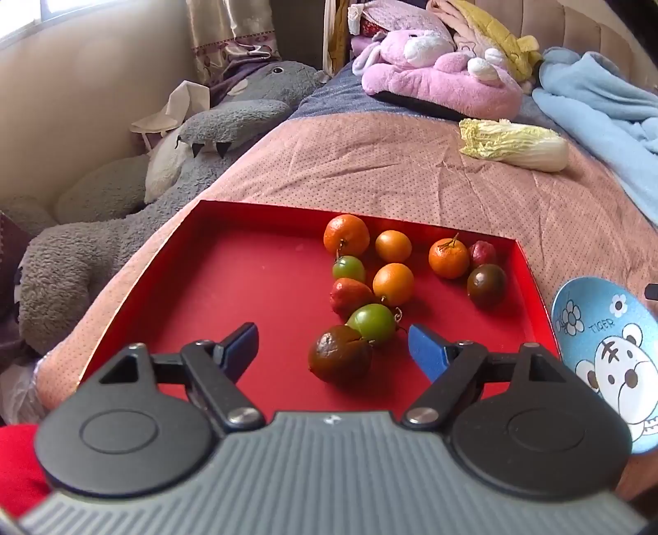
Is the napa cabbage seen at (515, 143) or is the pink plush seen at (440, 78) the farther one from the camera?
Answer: the pink plush
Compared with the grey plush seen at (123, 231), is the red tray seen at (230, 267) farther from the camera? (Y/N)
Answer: N
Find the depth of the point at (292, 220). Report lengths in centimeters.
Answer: 29.6 centimeters
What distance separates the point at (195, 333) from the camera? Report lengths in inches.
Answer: 8.5 inches
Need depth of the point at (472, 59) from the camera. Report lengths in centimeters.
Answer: 45.9 centimeters
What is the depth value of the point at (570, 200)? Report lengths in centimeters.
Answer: 36.8 centimeters
